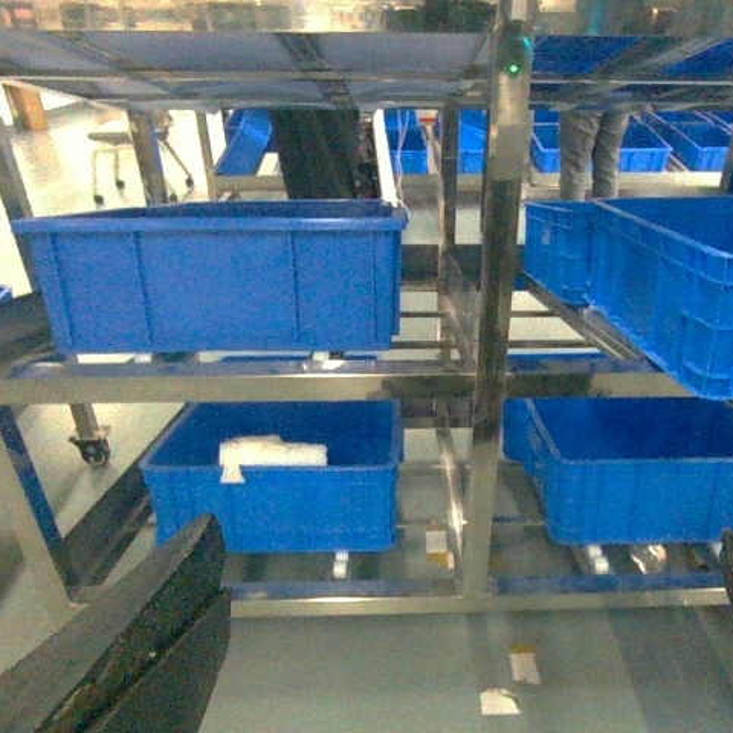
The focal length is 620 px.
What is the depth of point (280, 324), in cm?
80.0
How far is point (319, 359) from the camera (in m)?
0.820
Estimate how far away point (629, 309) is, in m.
0.872
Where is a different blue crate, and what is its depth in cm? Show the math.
Position in the image: (333, 507)
Edge pixels: (145, 477), (396, 477)
Apparent size = 396 - 145 = 251 px
Real size ≈ 40.8 cm
Depth = focal length * real size / apparent size = 620 * 40.8 / 251 = 100.8 cm
